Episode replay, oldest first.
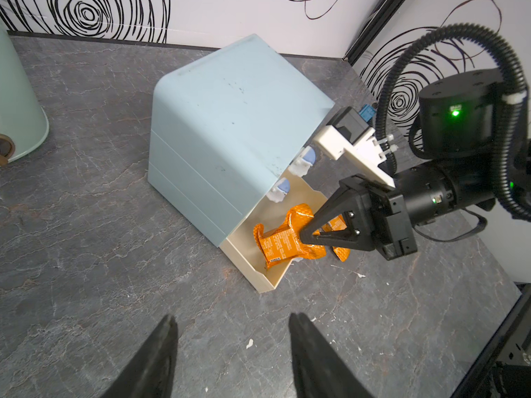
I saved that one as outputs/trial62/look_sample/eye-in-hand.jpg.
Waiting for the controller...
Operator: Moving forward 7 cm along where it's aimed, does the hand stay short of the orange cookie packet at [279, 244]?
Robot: yes
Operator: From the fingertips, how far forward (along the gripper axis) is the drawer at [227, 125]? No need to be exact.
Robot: 14 cm
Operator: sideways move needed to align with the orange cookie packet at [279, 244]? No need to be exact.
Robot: right 6 cm
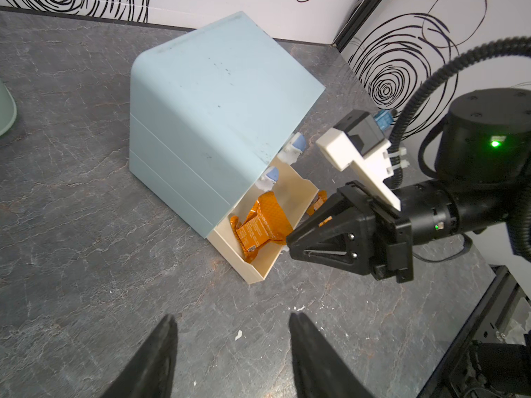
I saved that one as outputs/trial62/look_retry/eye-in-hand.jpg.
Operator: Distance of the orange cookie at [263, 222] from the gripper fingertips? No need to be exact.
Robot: 21 cm
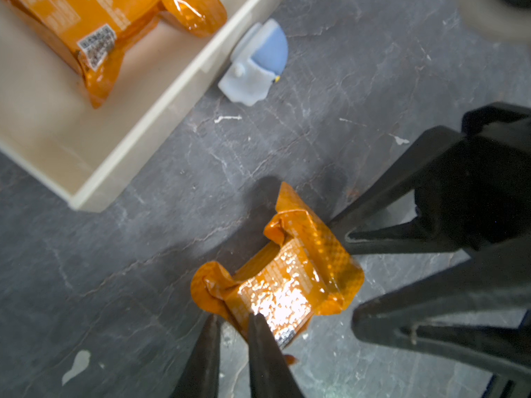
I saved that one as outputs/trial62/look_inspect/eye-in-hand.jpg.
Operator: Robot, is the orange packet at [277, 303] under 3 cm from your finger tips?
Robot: yes
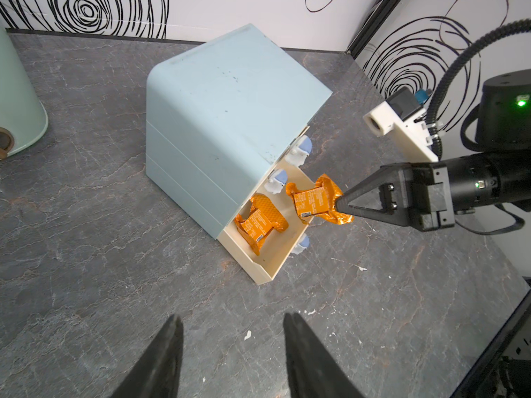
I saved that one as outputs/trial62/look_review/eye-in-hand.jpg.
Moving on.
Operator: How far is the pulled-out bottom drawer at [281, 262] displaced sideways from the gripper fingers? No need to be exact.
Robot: right 6 cm
